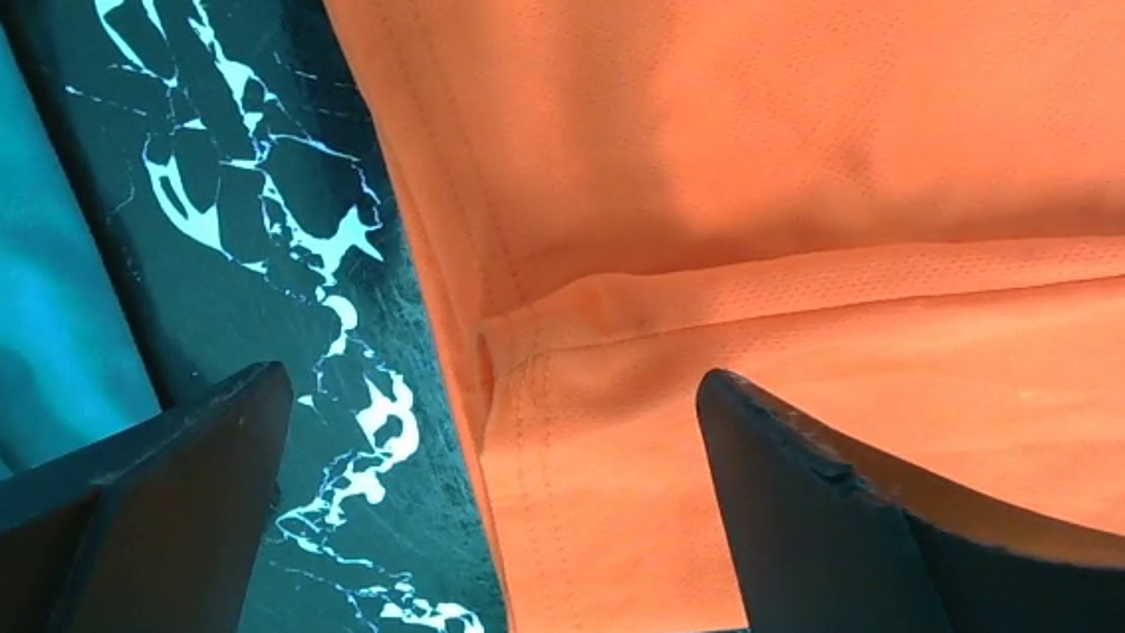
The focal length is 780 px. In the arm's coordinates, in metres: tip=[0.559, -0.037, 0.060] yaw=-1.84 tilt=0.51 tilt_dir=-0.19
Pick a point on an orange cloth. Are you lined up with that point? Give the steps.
Orange cloth: pixel (749, 88)
Going straight down, the gripper lands at: (499, 335)
Gap right in the picture ~ 0.051 m
Gap up in the picture ~ 0.053 m
Picture right, in the arm's axes = (cos(yaw), sin(yaw)) = (cos(-1.84), sin(-1.84)) = (-0.266, -0.964)
Picture up, in the arm's axes = (-sin(yaw), cos(yaw)) = (0.964, -0.266)
Move = gap right * picture right + gap up * picture up = 0.051 * (-0.266, -0.964) + 0.053 * (0.964, -0.266) = (0.038, -0.063) m
New position = tip + move = (0.559, -0.037) + (0.038, -0.063) = (0.597, -0.100) m
Distance to move = sqrt(0.038**2 + (-0.063)**2) = 0.074 m
Lined up (within 0.02 m)? 0.074 >= 0.02, so no
